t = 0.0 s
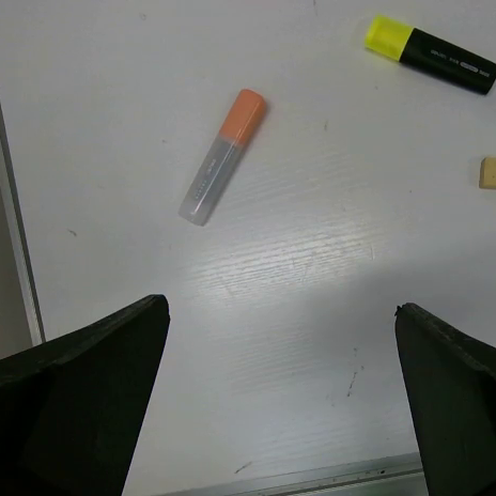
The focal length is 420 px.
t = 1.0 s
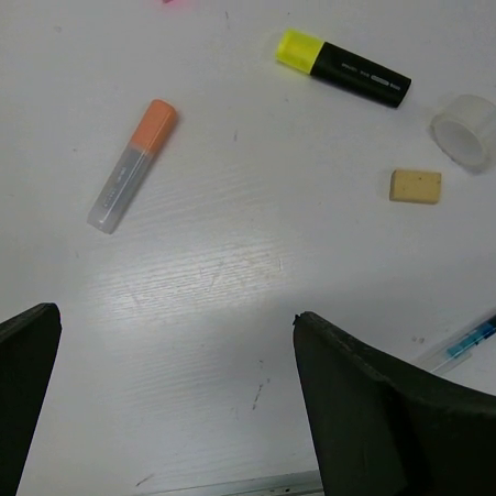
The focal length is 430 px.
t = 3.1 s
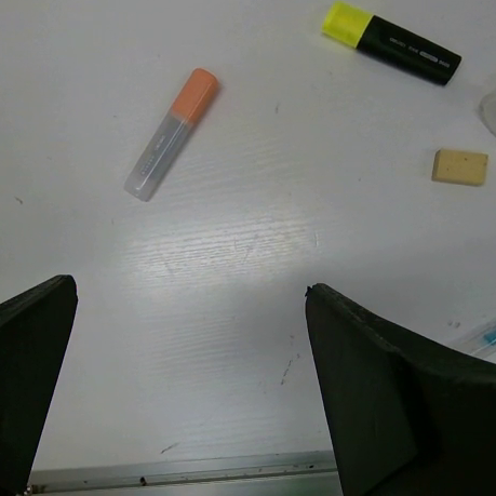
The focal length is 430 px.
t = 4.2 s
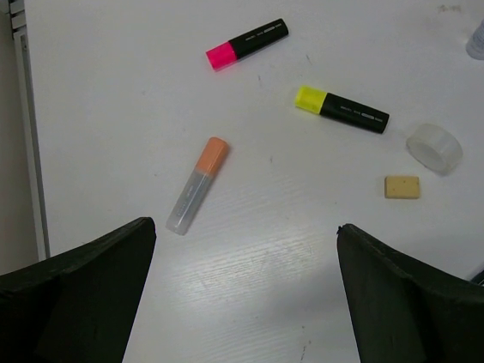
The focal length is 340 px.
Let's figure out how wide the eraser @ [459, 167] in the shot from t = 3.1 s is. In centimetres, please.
Approx. 2.4 cm
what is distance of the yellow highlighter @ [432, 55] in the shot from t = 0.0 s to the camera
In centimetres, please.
Approx. 31.7 cm
